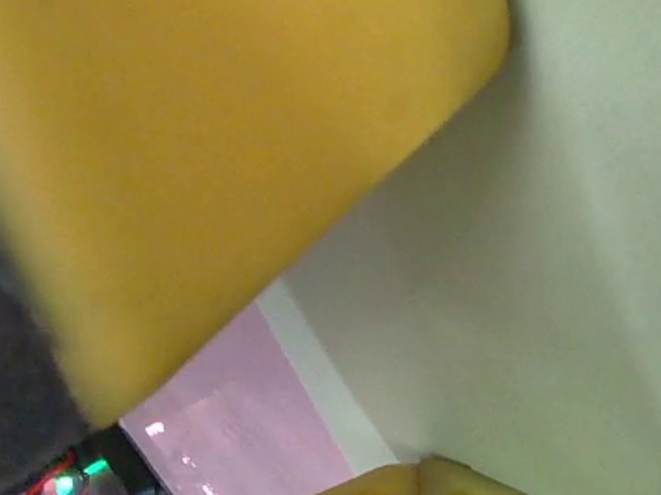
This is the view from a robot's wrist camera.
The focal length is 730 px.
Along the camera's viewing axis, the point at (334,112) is 44 mm out.
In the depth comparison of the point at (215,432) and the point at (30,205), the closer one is the point at (30,205).
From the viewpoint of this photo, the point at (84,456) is 321 mm away.
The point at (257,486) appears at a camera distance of 165 mm.
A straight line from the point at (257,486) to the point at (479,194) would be 118 mm long.
